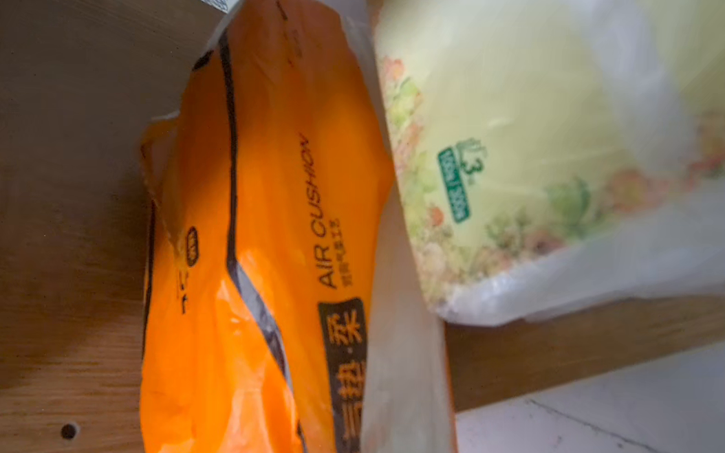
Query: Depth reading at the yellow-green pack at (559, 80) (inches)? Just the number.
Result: 3.2
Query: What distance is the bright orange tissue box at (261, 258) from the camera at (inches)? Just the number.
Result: 3.9
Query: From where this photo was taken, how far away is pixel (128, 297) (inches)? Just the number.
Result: 7.0
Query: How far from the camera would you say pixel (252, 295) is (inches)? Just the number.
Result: 3.9
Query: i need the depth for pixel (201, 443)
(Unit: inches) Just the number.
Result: 3.9
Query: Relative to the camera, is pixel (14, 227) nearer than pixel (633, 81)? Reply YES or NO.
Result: NO.
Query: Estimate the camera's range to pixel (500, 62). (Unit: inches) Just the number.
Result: 3.6
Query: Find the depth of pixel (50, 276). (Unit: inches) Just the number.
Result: 6.4
